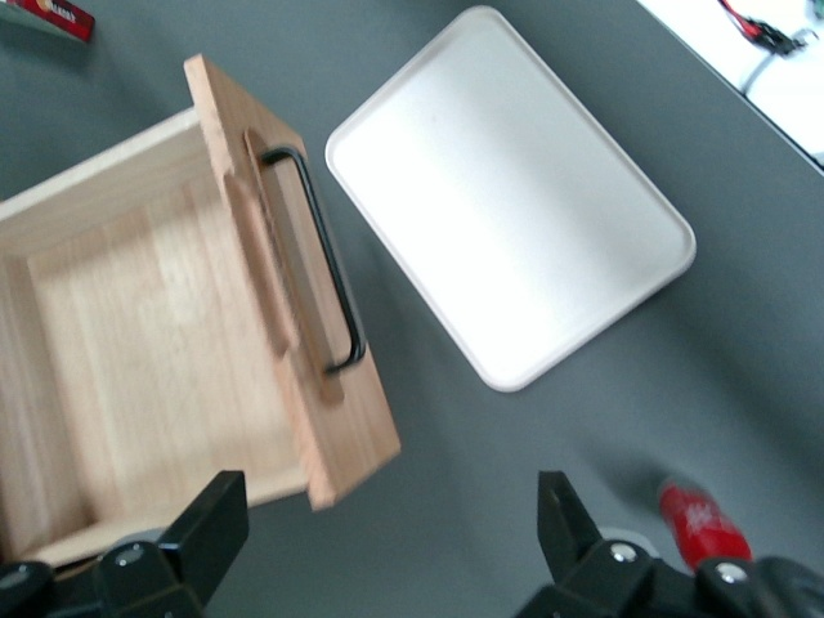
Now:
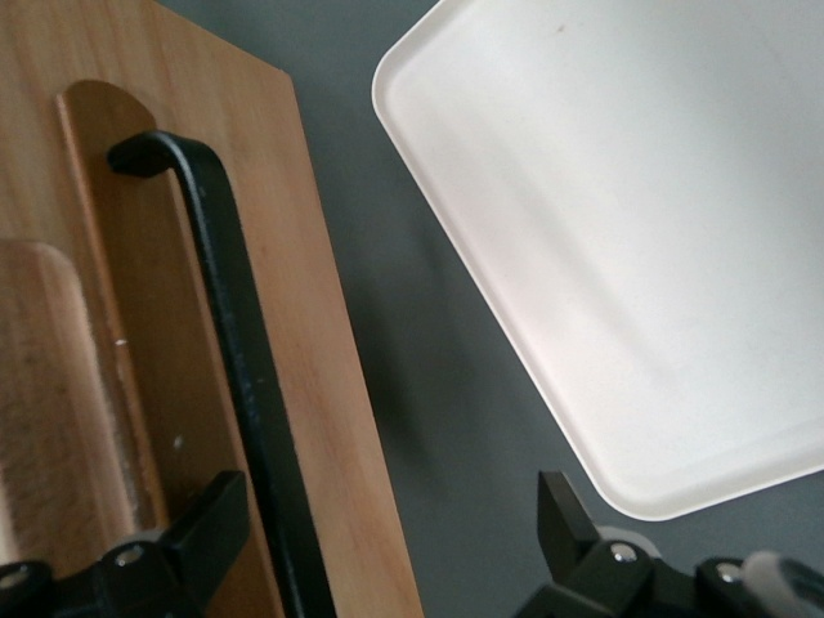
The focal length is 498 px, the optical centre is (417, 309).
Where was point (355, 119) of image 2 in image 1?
[315, 173]
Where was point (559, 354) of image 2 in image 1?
[451, 299]
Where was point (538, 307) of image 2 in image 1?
[436, 273]
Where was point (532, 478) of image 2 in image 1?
[444, 381]
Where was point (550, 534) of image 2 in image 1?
on the gripper
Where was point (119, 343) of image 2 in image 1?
[271, 220]
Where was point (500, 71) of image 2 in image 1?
[402, 142]
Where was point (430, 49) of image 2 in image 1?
[360, 131]
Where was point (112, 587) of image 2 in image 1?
on the gripper
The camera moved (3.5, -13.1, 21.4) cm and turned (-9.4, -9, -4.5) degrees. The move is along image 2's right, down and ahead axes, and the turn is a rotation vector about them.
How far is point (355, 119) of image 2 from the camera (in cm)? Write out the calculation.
In image 1: (315, 173)
Lens distortion: small
Without the rotation = (315, 173) rotated by (9.4, 9, 4.5) degrees = (406, 79)
Shift in x = 406 - 355 = 51 px
Pixels from centre = 406 - 417 = -11 px
Depth = (focal length * move right - pixels from centre * move ahead) / shift = (498 * 3.5 - (-11) * 21.4) / 51 = (1743 - (-235.4)) / 51 = 1978.4 / 51 = 38.8 cm
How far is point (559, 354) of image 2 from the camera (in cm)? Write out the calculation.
In image 1: (451, 299)
Lens distortion: small
Without the rotation = (451, 299) rotated by (9.4, 9, 4.5) degrees = (536, 221)
Shift in y = 221 - 354 = -133 px
Pixels from centre = 221 - 309 = -88 px
Depth = (focal length * move down - pixels from centre * move ahead) / shift = (498 * (-13.1) - (-88) * 21.4) / (-133) = (-6523.8 - (-1883.2)) / (-133) = -4640.6 / (-133) = 34.9 cm
